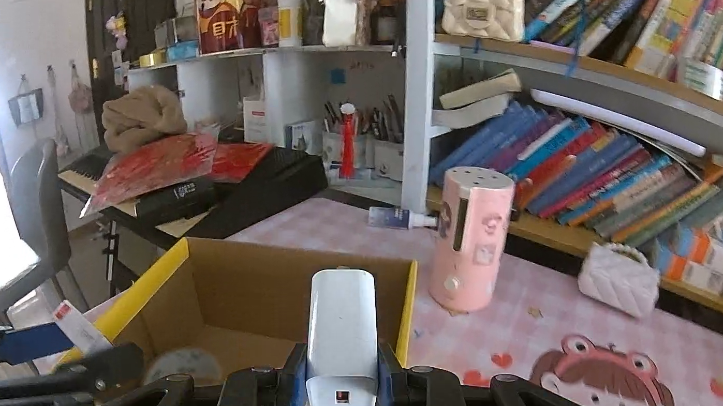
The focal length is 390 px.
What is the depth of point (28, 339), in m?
0.155
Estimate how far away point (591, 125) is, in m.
0.495
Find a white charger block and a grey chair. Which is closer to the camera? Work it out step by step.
White charger block: at (341, 326), depth ≈ 12.7 cm
Grey chair: at (28, 246), depth ≈ 127.0 cm
Comparison: 12.7 < 127.0
Closer: white charger block
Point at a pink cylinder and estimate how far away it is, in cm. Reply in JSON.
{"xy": [471, 241], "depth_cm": 41.0}
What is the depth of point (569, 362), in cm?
37.4
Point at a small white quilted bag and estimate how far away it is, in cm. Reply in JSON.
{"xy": [617, 282], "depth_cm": 42.4}
